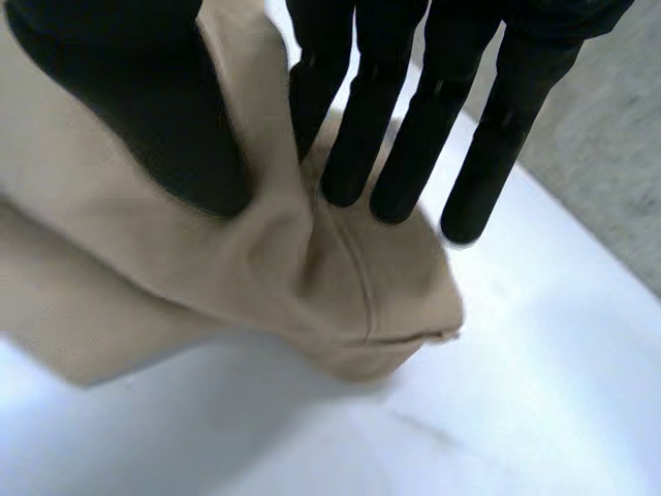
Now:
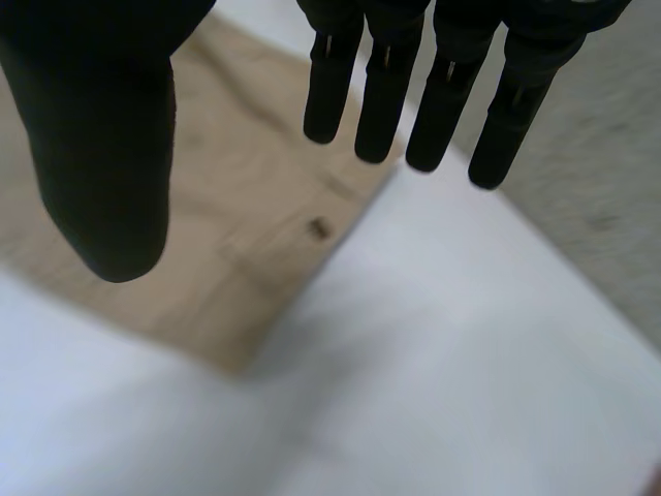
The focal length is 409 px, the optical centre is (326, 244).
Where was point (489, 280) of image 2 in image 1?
[543, 262]
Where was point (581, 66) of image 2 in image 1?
[626, 46]
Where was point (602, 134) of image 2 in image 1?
[646, 117]
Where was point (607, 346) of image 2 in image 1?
[660, 332]
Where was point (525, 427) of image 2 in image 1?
[609, 411]
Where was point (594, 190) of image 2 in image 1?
[635, 174]
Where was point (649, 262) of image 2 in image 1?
out of view
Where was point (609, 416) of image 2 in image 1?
out of view
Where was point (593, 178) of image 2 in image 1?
[635, 162]
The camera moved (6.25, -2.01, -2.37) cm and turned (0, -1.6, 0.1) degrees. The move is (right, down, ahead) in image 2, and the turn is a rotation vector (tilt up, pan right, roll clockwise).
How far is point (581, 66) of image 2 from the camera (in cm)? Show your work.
Match in image 1: (626, 46)
Lens distortion: small
With the camera's turn undone = (626, 46) rotated by (0, 1.6, -0.1) degrees = (644, 41)
Disparity in x = 644 - 581 = 63 px
Pixels from centre = 644 - 326 = 318 px
Depth = (focal length * move right - pixels from centre * move ahead) / disparity = (409 * 6.25 - 318 * (-2.37)) / 63 = (2556.25 - (-753.66)) / 63 = 3309.91 / 63 = 52.5 cm
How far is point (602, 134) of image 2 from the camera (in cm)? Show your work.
Match in image 1: (646, 117)
Lens distortion: small
With the camera's turn undone = (646, 117) rotated by (0, 1.6, -0.1) degrees = (665, 114)
Disparity in x = 665 - 602 = 63 px
Pixels from centre = 665 - 326 = 339 px
Depth = (focal length * move right - pixels from centre * move ahead) / disparity = (409 * 6.25 - 339 * (-2.37)) / 63 = (2556.25 - (-803.43)) / 63 = 3359.68 / 63 = 53.3 cm
